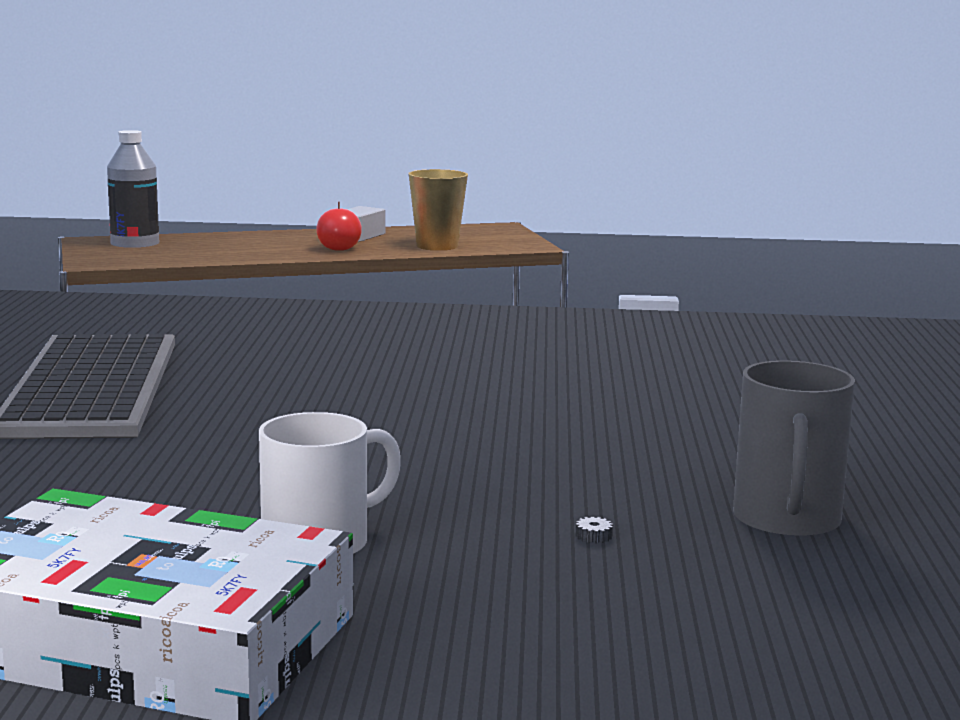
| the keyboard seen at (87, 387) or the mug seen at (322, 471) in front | the mug |
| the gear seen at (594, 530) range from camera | 110cm |
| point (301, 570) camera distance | 90cm |
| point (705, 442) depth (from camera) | 132cm |
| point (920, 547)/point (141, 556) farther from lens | point (920, 547) |
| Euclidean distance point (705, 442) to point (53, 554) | 62cm |
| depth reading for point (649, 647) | 94cm |
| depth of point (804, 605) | 100cm |
